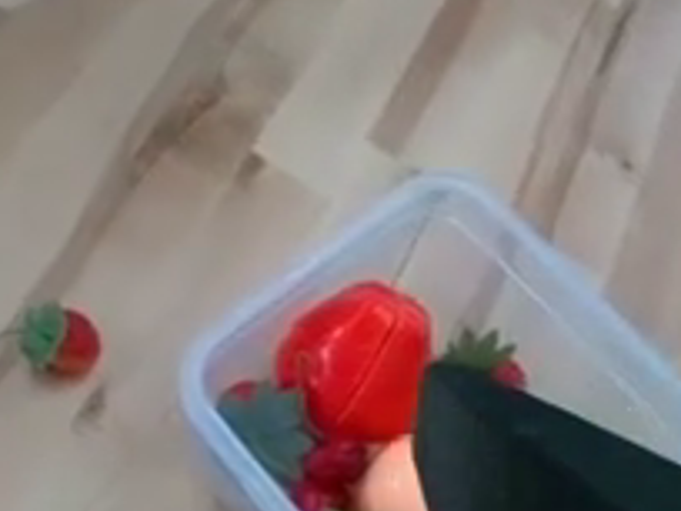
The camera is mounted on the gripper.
- point (452, 252) z distance from camera (centimetres): 53.1
- closer to camera (point (378, 345) vs point (519, 355)): point (378, 345)
- distance from camera to point (602, 222) (centimetres): 57.5
